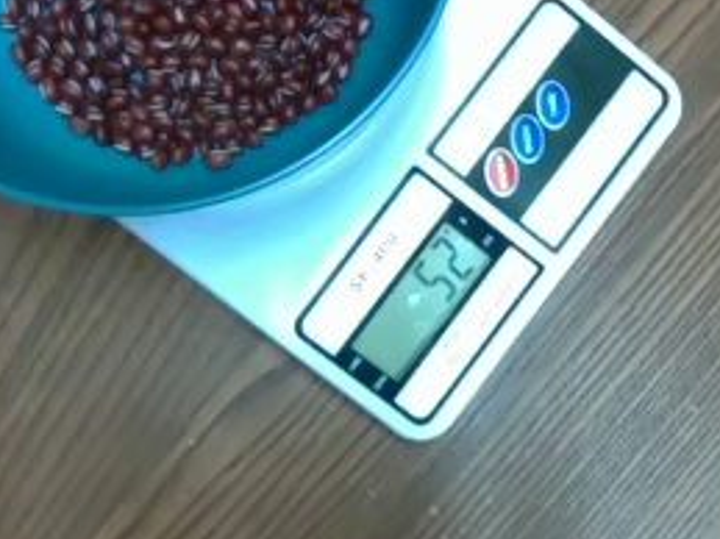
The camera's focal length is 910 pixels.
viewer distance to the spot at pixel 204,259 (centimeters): 30.1
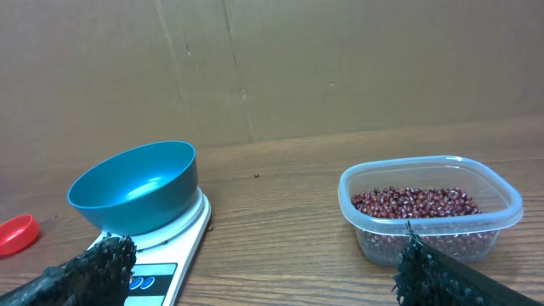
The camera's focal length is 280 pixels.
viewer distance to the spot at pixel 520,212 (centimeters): 23.2
